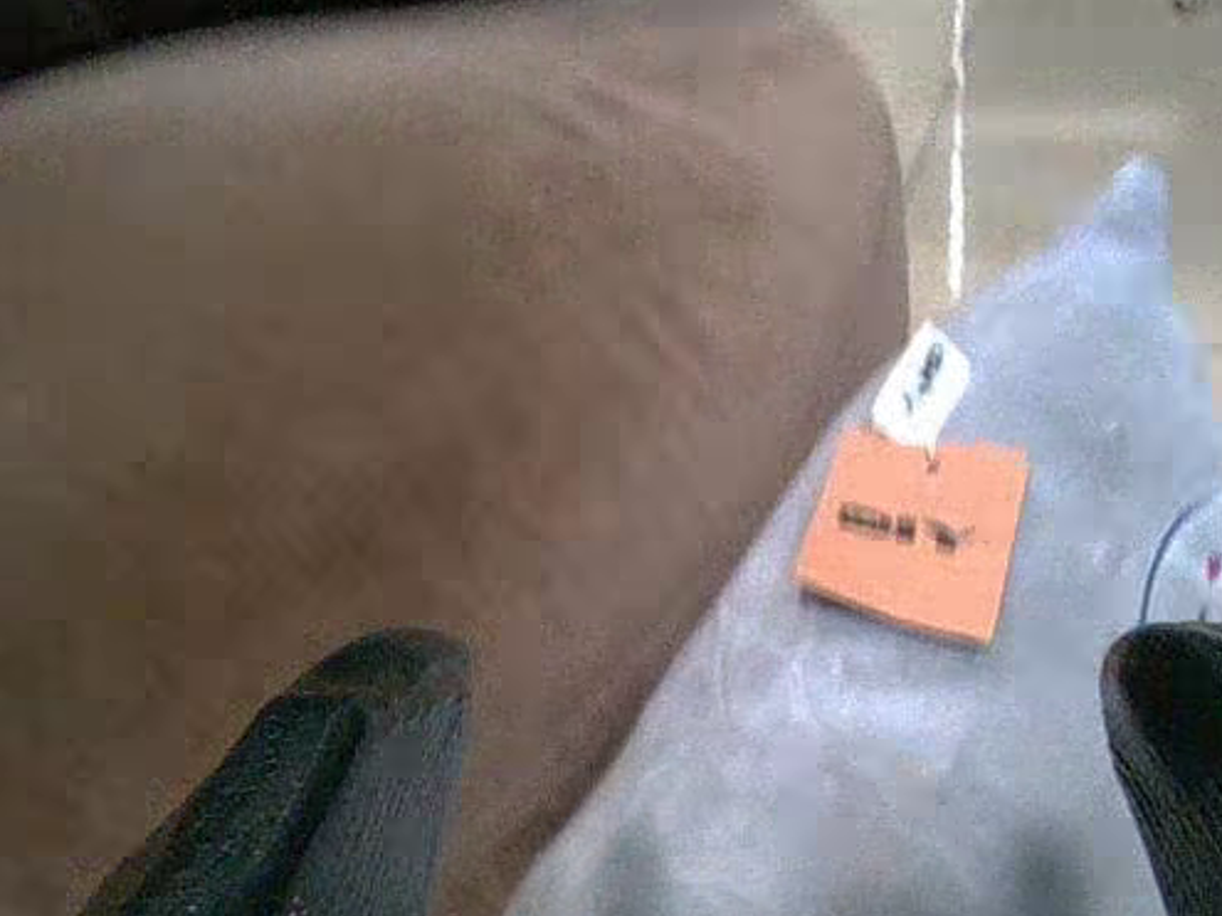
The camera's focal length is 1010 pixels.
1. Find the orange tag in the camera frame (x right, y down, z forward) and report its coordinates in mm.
[41, -8, 204]
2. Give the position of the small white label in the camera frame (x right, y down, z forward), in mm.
[49, -44, 225]
